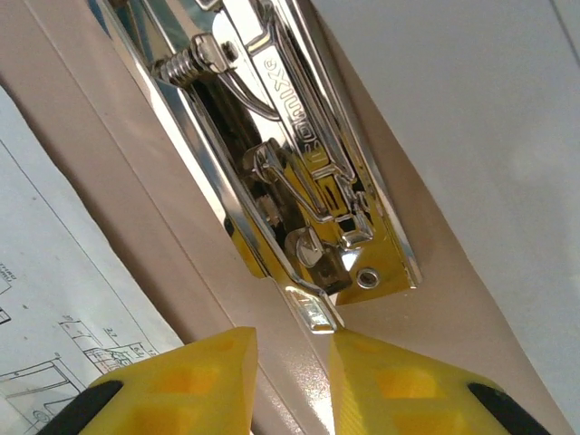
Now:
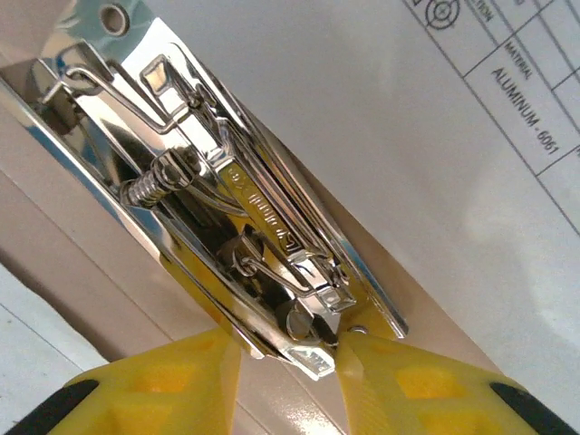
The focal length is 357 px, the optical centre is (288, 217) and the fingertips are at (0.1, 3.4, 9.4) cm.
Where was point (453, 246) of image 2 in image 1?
[492, 185]
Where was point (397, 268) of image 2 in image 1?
[425, 201]
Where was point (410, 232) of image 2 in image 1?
[449, 161]
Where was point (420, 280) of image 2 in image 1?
[448, 217]
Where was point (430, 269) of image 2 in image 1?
[461, 207]
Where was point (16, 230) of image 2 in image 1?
[52, 103]
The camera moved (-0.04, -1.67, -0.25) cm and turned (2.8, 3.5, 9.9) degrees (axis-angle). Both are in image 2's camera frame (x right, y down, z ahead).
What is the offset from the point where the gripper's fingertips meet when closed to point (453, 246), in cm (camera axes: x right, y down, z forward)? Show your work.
In image 1: (492, 185)
Lens distortion: small
Corrected for the turn = (492, 185) rotated by (-2.8, -3.5, -9.9) degrees = (456, 172)
Disparity in y = 172 - 246 = -74 px
Pixels from centre = 172 - 217 = -45 px
Depth = (focal length * move down - pixels from centre * move ahead) / disparity = (357 * (-1.67) - (-45) * (-0.25)) / (-74) = (-596.19 - 11.25) / (-74) = -607.44 / (-74) = 8.2 cm
Right of the camera = (x - centre x) * depth / focal length = (453 - 288) * 8.2 / 357 = 3.8 cm
Down from the camera = (y - centre y) * depth / focal length = (246 - 217) * 8.2 / 357 = 0.7 cm
Offset = (right, down, depth) - fingertips = (3.8, 0.7, 8.2) - (0.1, 3.4, 9.4) = (3.7, -2.7, -1.2) cm
Between the fingers? no
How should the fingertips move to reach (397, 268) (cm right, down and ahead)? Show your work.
In image 1: (425, 201)
Lens distortion: small
Corrected for the turn = (425, 201) rotated by (-2.8, -3.5, -9.9) degrees = (397, 198)
Disparity in y = 198 - 268 = -70 px
Pixels from centre = 198 - 217 = -19 px
Depth = (focal length * move down - pixels from centre * move ahead) / disparity = (357 * (-1.67) - (-19) * (-0.25)) / (-70) = (-596.19 - 4.75) / (-70) = -600.94 / (-70) = 8.6 cm
Right of the camera = (x - centre x) * depth / focal length = (397 - 288) * 8.6 / 357 = 2.6 cm
Down from the camera = (y - centre y) * depth / focal length = (268 - 217) * 8.6 / 357 = 1.2 cm
Offset = (right, down, depth) - fingertips = (2.6, 1.2, 8.6) - (0.1, 3.4, 9.4) = (2.5, -2.2, -0.8) cm
Between the fingers? no
